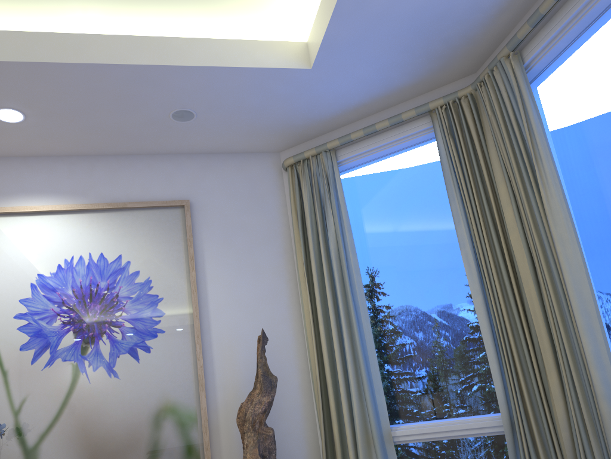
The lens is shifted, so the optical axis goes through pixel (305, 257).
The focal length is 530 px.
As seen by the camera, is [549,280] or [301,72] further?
[301,72]

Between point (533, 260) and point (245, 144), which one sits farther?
point (245, 144)

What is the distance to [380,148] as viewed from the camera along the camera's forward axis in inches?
116

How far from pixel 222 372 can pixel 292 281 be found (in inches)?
25.2

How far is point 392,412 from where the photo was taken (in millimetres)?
2734

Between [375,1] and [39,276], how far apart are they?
2.10 metres

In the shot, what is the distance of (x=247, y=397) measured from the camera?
8.70 ft

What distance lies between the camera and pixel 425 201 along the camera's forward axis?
283 cm

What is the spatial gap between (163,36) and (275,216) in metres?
1.17

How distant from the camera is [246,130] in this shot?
297 centimetres

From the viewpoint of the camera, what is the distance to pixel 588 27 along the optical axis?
2.11 metres

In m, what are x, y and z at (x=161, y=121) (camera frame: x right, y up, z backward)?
(-0.75, 0.71, -2.76)

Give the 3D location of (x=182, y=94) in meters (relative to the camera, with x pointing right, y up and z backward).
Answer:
(-0.60, 0.79, -2.57)

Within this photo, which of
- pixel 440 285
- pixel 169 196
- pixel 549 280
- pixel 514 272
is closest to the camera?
pixel 549 280

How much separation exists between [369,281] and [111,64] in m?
1.66

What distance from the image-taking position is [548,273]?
88.6 inches

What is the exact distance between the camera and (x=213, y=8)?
2461 millimetres

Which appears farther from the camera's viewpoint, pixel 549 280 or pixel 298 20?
pixel 298 20

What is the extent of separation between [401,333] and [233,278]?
978mm

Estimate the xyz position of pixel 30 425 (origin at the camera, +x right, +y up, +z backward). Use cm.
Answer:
(-132, -80, -254)

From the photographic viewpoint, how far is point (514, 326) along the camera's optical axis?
242 cm

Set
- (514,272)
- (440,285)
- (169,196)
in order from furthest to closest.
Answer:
(169,196)
(440,285)
(514,272)

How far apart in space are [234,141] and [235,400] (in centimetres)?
146
